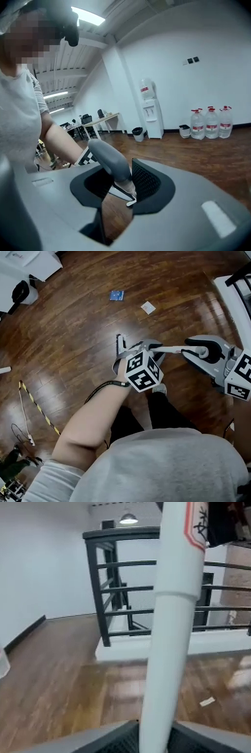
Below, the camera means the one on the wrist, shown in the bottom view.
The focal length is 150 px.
I want the one farther from the camera, the surface at x=135, y=655 or the surface at x=47, y=539.
surface at x=47, y=539
Find the distance between the surface at x=244, y=556 and the surface at x=20, y=656. In feet, please.
23.0
Distance of the surface at x=244, y=556 from the lens in feet?
14.2
Please tell me the depth of the surface at x=20, y=656 as seen from the camera. In feet, please.
5.0
Let me know the depth of the surface at x=146, y=610. In feet, please.
3.9
How far off is the surface at x=230, y=654 from whoever took this picture in feet?
3.7
